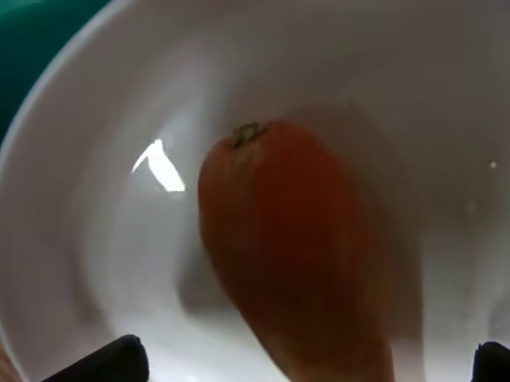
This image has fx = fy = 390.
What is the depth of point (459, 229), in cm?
9.6
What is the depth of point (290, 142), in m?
0.08
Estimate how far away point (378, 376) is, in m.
0.10
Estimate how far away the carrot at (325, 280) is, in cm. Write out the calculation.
True size ~ 3.6 cm
Edge pixels: (242, 314), (380, 258)
Apparent size = sqrt((380 - 242)**2 + (314 - 258)**2) = 149 px
Distance = focal length * true size / apparent size = 390 * 3.6 / 149 = 9.4 cm
